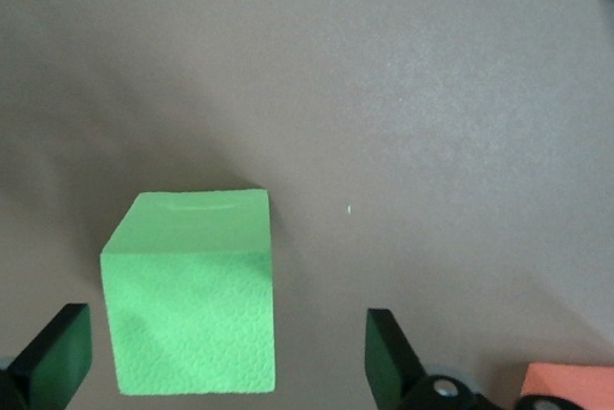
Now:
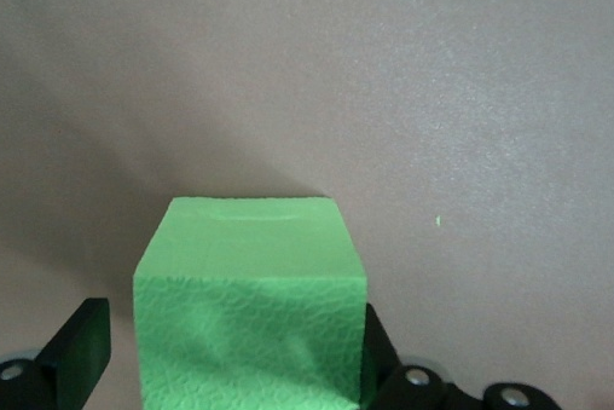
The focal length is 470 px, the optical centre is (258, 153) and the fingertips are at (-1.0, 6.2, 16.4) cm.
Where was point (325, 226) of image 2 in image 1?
[253, 213]
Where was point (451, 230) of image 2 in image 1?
[359, 217]
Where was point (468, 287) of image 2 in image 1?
[374, 263]
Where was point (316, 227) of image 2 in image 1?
[245, 214]
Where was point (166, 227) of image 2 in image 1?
[129, 217]
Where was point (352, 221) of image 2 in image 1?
[280, 209]
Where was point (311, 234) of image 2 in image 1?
[239, 219]
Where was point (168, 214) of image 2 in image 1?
[133, 207]
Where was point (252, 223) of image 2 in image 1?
[197, 209]
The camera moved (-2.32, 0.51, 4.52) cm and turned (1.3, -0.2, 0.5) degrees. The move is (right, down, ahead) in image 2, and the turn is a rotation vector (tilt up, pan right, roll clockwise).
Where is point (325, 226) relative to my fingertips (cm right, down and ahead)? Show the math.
Match in image 1: (253, 213)
Lens distortion: small
Without the rotation = (253, 213) rotated by (-1.3, 0.2, -0.5) degrees = (255, 224)
Disparity in x = 255 - 325 = -70 px
Pixels from centre = 255 - 258 = -3 px
Depth = (focal length · move right - pixels from centre · move ahead) / disparity = (470 · (-2.32) - (-3) · 4.52) / (-70) = (-1090.4 - (-13.56)) / (-70) = -1076.84 / (-70) = 15.4 cm
Right of the camera = (x - centre x) · depth / focal length = (325 - 258) · 15.4 / 470 = 2.2 cm
Down from the camera = (y - centre y) · depth / focal length = (226 - 153) · 15.4 / 470 = 2.4 cm
Offset = (right, down, depth) - fingertips = (2.2, 2.4, 15.4) - (-1.0, 6.2, 16.4) = (3.2, -3.8, -1.0) cm
If I closed now, would that point be between the fingertips? no
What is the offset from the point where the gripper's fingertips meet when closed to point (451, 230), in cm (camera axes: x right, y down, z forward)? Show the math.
Match in image 1: (359, 217)
Lens distortion: small
Without the rotation = (359, 217) rotated by (-1.3, 0.2, -0.5) degrees = (362, 227)
Disparity in x = 362 - 451 = -89 px
Pixels from centre = 362 - 258 = 104 px
Depth = (focal length · move right - pixels from centre · move ahead) / disparity = (470 · (-2.32) - 104 · 4.52) / (-89) = (-1090.4 - 470.08) / (-89) = -1560.48 / (-89) = 17.5 cm
Right of the camera = (x - centre x) · depth / focal length = (451 - 258) · 17.5 / 470 = 7.2 cm
Down from the camera = (y - centre y) · depth / focal length = (230 - 153) · 17.5 / 470 = 2.9 cm
Offset = (right, down, depth) - fingertips = (7.2, 2.9, 17.5) - (-1.0, 6.2, 16.4) = (8.2, -3.3, 1.1) cm
If I closed now, would that point be between the fingertips? no
